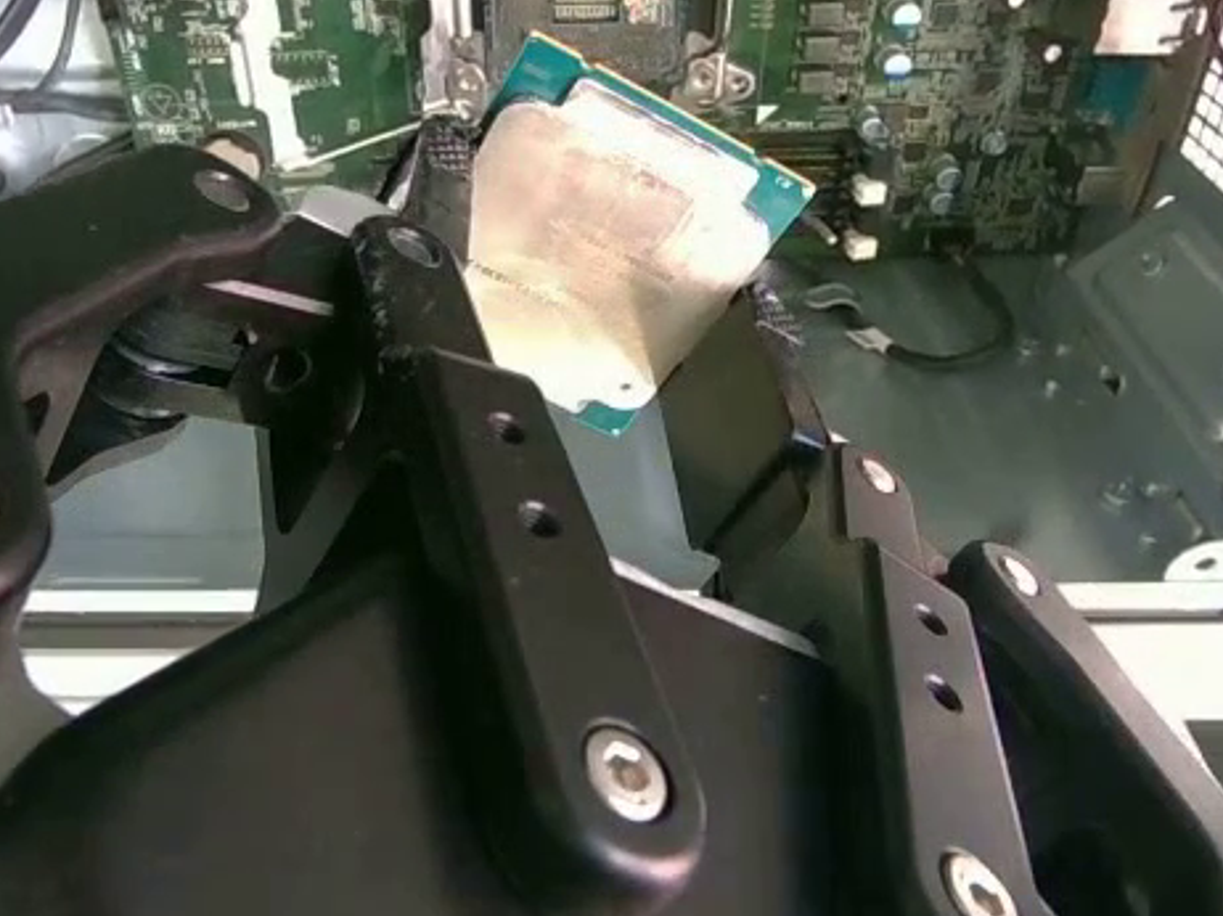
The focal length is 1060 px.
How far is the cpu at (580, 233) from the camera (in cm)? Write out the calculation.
Real span ≈ 3.9 cm
Endpoints: (472, 171), (717, 313)
Span in the image = √((717 − 472)² + (313 − 171)²) = 283 px
Depth = focal length × real span ÷ span in the image = 1060 × 3.9 ÷ 283 = 14.6 cm
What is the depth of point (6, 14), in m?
0.26
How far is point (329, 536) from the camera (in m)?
0.10
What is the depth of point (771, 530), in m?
0.12
